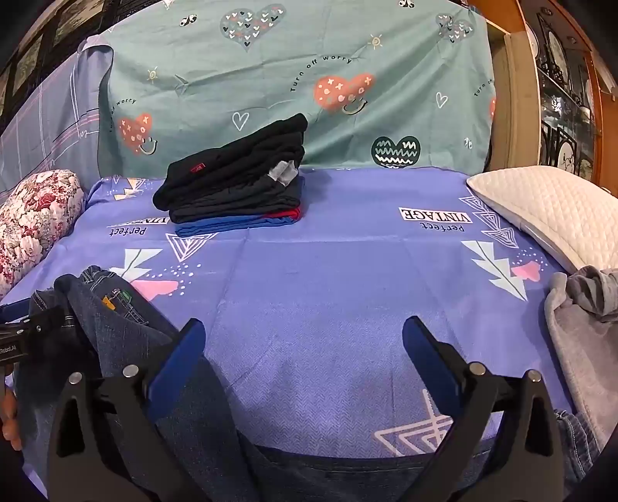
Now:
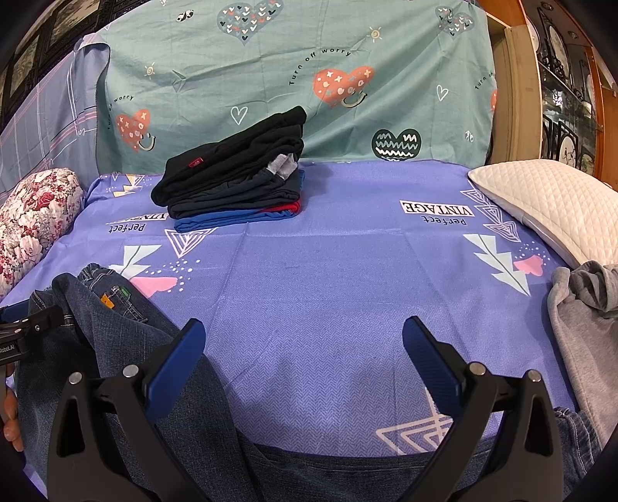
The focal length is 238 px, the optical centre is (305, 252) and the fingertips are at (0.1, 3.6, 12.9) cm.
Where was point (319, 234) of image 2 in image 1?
[318, 241]
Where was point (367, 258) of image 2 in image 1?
[366, 265]
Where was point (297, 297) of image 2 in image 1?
[297, 303]
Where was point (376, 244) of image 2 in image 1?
[375, 250]
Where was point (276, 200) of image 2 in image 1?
[277, 207]
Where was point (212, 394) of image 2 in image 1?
[213, 396]
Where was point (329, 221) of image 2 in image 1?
[328, 227]
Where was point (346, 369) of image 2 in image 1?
[345, 373]
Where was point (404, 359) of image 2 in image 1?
[402, 363]
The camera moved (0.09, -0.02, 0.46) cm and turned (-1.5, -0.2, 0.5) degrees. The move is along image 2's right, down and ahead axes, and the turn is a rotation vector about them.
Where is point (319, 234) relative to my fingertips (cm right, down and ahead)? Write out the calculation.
In image 1: (318, 241)
Lens distortion: small
Corrected for the turn = (318, 241) rotated by (1.5, 0.2, -0.5) degrees = (319, 235)
Parallax in y = 235 - 234 = 1 px, too small to triangulate
Depth: about 35.4 cm
Right of the camera = (x - centre x) * depth / focal length = (319 - 305) * 35.4 / 238 = 2.1 cm
Down from the camera = (y - centre y) * depth / focal length = (234 - 252) * 35.4 / 238 = -2.7 cm
Offset = (right, down, depth) - fingertips = (2.1, -2.7, 35.4) - (0.1, 3.6, 12.9) = (2.0, -6.3, 22.5) cm
If I closed now, would that point be between the fingertips? no
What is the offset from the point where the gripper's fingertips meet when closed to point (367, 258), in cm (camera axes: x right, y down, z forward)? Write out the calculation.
In image 1: (366, 265)
Lens distortion: small
Corrected for the turn = (366, 265) rotated by (1.5, 0.2, -0.5) degrees = (367, 258)
Parallax in x = 367 - 367 = 0 px, too small to triangulate
Depth: about 30.7 cm
Right of the camera: about 8.2 cm
Down from the camera: about 0.9 cm
Offset = (right, down, depth) - fingertips = (8.2, 0.9, 30.7) - (0.1, 3.6, 12.9) = (8.1, -2.7, 17.8) cm
If I closed now, would that point be between the fingertips? no
